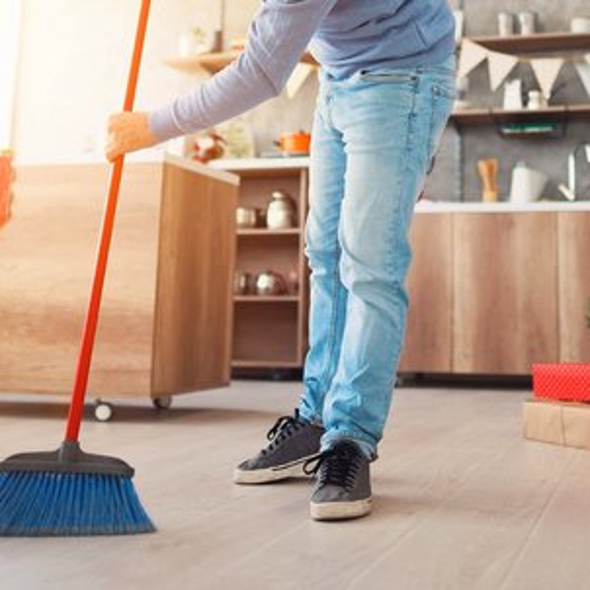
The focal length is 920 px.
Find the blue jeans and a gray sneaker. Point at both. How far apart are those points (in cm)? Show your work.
Blue jeans: pixel (366, 239), depth ≈ 191.6 cm
Gray sneaker: pixel (282, 452), depth ≈ 205.4 cm
Offset across the image ≈ 50.8 cm
Depth offset = 205.4 - 191.6 = 13.8 cm
Total distance = √(offset across the image² + depth offset²) = √(50.8² + 13.8²) = 52.6 cm
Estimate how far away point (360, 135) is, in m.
1.94
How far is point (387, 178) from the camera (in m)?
1.92
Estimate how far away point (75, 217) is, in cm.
318.1
